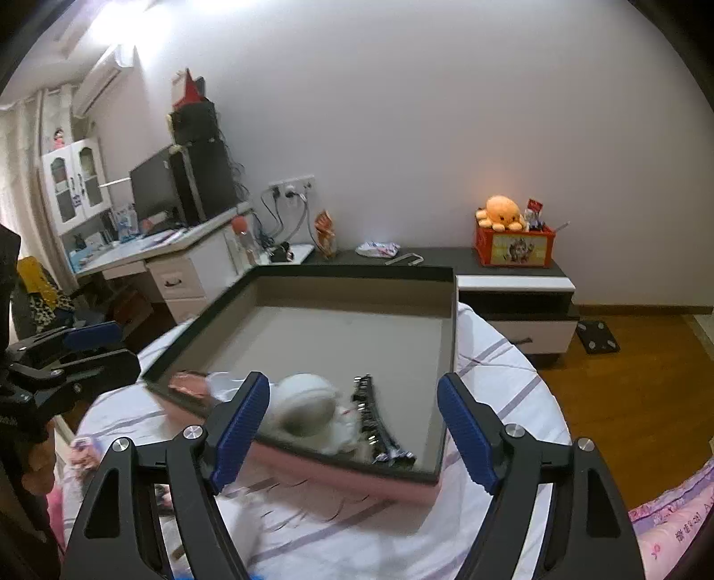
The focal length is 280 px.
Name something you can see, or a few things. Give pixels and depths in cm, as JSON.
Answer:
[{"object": "white striped sheet", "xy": [500, 378], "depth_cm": 22.3}, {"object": "black comb-like strip", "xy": [373, 415], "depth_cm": 20.3}, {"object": "dark low cabinet", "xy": [513, 285], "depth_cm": 88.7}, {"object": "white desk", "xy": [178, 259], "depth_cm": 92.7}]

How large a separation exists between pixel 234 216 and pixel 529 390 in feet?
4.32

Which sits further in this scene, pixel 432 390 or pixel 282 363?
pixel 282 363

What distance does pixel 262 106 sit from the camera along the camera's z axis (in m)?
1.00

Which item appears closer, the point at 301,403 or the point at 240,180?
the point at 301,403

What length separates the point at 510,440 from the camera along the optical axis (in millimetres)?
66

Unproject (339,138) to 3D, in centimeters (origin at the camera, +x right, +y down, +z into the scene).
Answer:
(-5.2, -73.4, 104.9)

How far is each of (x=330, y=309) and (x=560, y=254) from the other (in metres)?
1.33

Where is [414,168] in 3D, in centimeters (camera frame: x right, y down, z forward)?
(27.2, -59.2, 106.0)

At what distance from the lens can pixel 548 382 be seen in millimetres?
933

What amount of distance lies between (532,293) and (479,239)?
341 millimetres

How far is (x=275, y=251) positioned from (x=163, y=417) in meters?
1.11

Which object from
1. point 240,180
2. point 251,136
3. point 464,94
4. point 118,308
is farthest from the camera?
point 118,308

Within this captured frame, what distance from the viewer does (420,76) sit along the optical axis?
2.663 ft

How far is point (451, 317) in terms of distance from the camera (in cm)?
30.2

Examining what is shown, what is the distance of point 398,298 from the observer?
327 millimetres

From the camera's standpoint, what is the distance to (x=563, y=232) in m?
1.02

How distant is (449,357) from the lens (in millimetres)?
251
